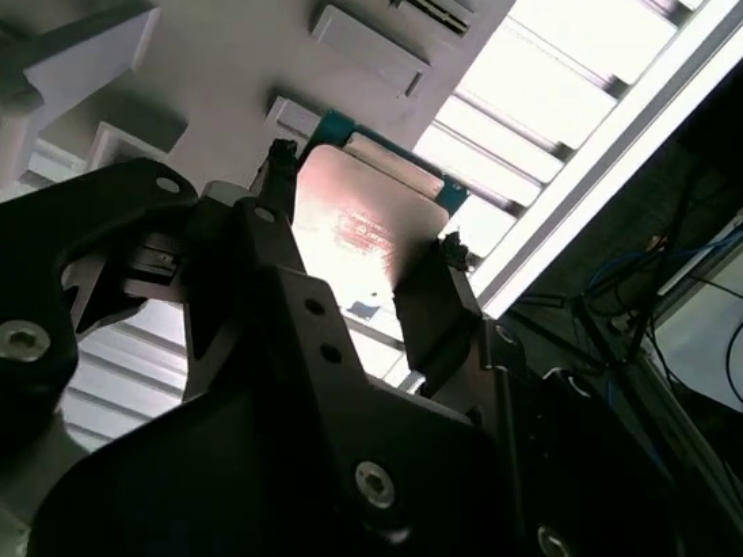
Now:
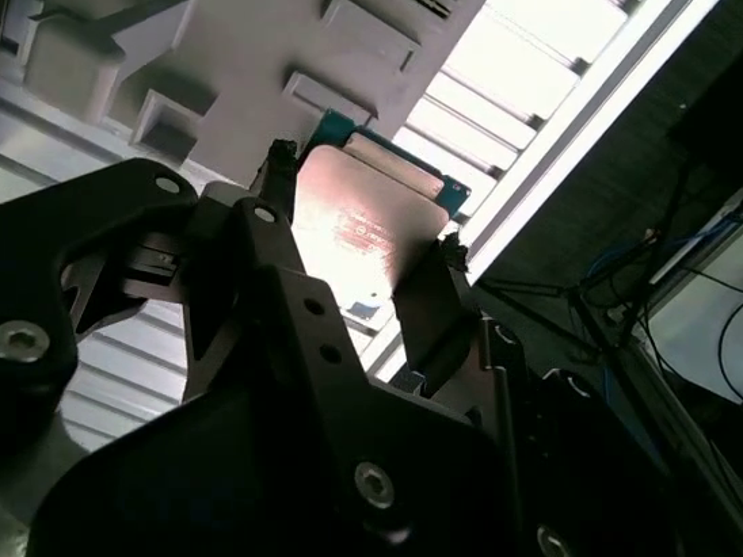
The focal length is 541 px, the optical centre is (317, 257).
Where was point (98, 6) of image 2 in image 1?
[39, 18]
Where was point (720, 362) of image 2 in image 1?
[728, 371]
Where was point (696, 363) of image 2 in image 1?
[703, 373]
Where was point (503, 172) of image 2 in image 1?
[524, 209]
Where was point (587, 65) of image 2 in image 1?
[627, 87]
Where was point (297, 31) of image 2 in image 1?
[281, 48]
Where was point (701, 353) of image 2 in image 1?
[709, 362]
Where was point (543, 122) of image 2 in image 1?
[571, 152]
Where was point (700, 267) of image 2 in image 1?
[708, 276]
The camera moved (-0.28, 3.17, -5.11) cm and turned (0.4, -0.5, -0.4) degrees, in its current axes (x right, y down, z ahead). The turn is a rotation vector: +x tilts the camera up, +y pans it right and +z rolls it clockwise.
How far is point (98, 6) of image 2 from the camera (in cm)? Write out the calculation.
Same point in image 1: (39, 18)
Lens distortion: small
Without the rotation = (39, 18) rotated by (-0.4, 0.5, 0.4) degrees = (47, 22)
Shift in x = 47 - 98 = -51 px
Pixels from centre = 47 - 317 = -270 px
Depth = (focal length × move right - pixels from centre × move ahead) / shift = (541 × (-0.28) - (-270) × (-5.11)) / (-51) = (-151.48 - 1379.7) / (-51) = -1531.18 / (-51) = 30.0 cm
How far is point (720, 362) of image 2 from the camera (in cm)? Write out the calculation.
Same point in image 1: (728, 371)
Lens distortion: small
Without the rotation = (728, 371) rotated by (-0.4, 0.5, 0.4) degrees = (735, 379)
Shift in y = 379 - 362 = 17 px
Pixels from centre = 379 - 257 = 122 px
Depth = (focal length × move down - pixels from centre × move ahead) / shift = (541 × 3.17 - 122 × (-5.11)) / 17 = (1714.97 - (-623.42)) / 17 = 2338.39 / 17 = 137.6 cm
